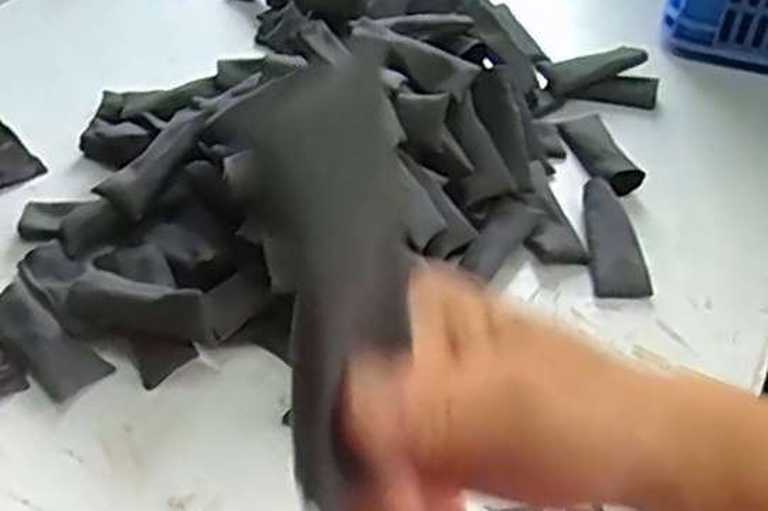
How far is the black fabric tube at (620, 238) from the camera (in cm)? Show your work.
Edges: (600, 178), (624, 298)
Physical span ≈ 9.4 cm
Span in pixels = √((624 - 600)² + (298 - 178)²) = 122 px
Focal length ≈ 820 px
Distance from the camera = focal length × physical span / span in pixels = 820 × 9.4 / 122 = 63.2 cm
